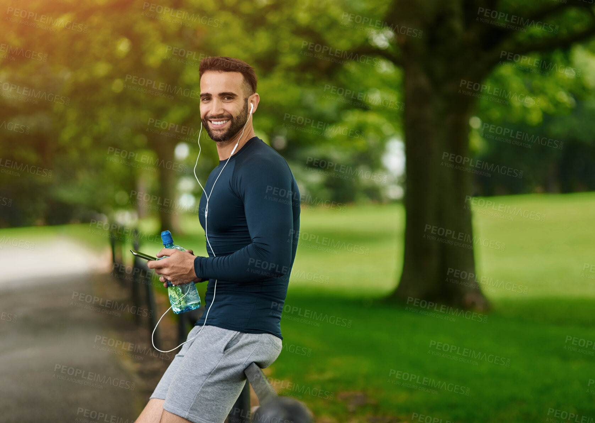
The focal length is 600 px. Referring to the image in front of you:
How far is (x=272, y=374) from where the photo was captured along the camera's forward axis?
702cm

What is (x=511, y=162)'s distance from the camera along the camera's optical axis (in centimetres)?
5303

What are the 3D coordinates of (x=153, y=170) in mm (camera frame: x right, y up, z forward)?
(-8469, 2389, 35000)

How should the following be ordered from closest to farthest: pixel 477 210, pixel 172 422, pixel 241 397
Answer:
pixel 172 422 → pixel 241 397 → pixel 477 210

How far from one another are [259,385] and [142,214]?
177 ft

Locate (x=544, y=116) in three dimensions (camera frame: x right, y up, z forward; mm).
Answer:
(19030, 7341, 45875)

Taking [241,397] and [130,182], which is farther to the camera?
[130,182]

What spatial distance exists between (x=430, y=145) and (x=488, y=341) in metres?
4.46

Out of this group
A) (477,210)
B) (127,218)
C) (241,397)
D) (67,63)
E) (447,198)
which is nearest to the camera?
(241,397)

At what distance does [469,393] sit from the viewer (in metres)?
6.50

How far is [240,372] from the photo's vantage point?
2340 millimetres

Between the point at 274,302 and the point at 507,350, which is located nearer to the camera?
the point at 274,302

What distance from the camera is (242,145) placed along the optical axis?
2482mm

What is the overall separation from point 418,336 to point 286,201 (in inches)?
295

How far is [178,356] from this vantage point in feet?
8.38

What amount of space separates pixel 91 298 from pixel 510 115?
12335 mm

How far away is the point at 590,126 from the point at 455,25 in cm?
3947

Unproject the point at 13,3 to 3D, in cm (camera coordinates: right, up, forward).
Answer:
(-572, 419, 1200)

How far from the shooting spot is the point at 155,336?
7.57 metres

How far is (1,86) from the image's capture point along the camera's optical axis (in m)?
32.2

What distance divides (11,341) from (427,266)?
296 inches

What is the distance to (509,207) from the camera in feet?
129

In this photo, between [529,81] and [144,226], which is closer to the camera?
[529,81]
